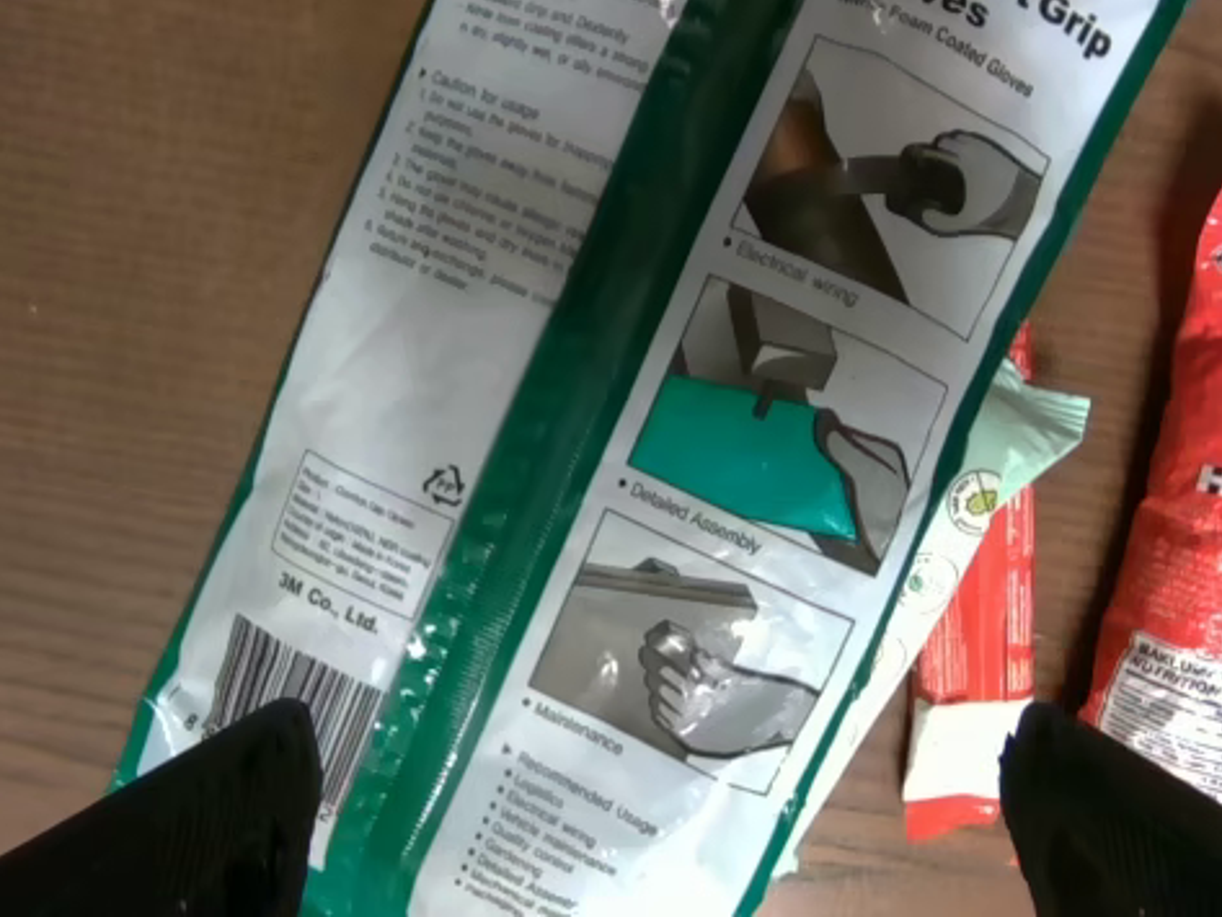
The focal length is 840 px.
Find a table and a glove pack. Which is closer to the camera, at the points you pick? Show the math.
Table: at (32, 295), depth ≈ 17.5 cm
Glove pack: at (778, 430), depth ≈ 14.9 cm
Depths: 14.9 < 17.5
Answer: glove pack
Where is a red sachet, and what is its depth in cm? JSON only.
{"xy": [975, 685], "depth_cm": 18.7}
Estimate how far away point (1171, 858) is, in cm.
6.7
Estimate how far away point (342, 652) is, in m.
0.160
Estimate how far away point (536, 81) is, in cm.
15.2
